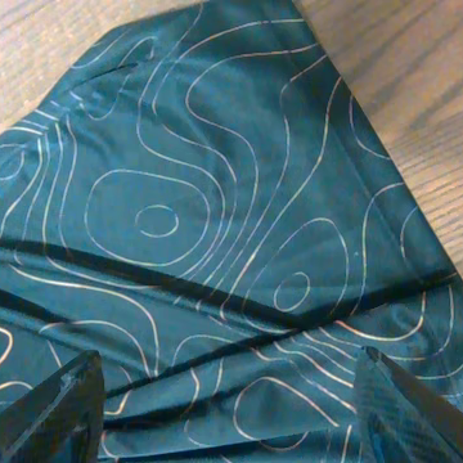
[INFO] forward gripper travel left to the fabric near (180, 230): 16 centimeters
[INFO] fingertip-to-fabric near (180, 230) lateral offset: left by 3 centimeters
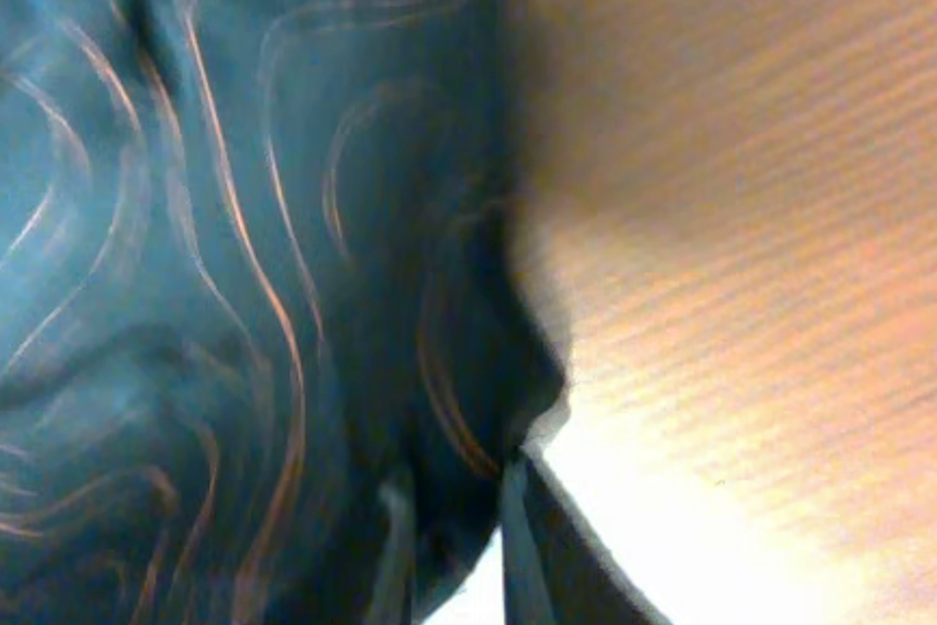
[INFO] forward gripper travel left to the fabric near (163, 377): 6 centimeters
[INFO] fingertip-to-fabric near (163, 377) lateral offset: left by 7 centimeters
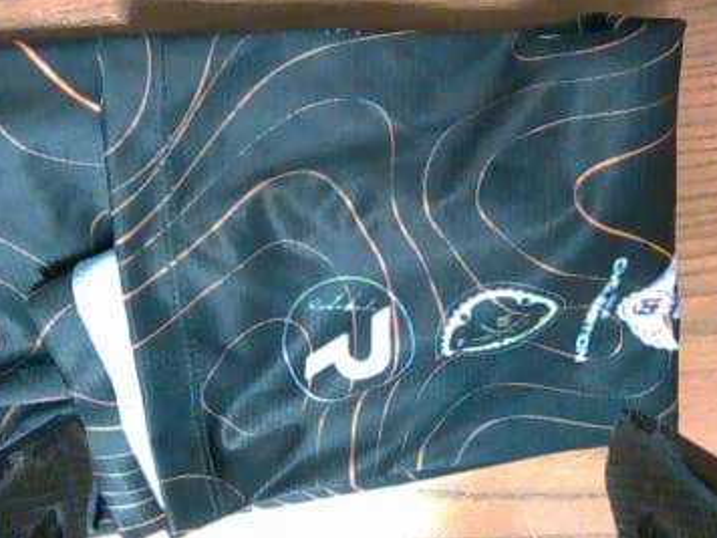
[INFO] forward gripper travel left to the fabric near (375, 200): 12 centimeters
[INFO] fingertip-to-fabric near (375, 200) lateral offset: right by 1 centimeter
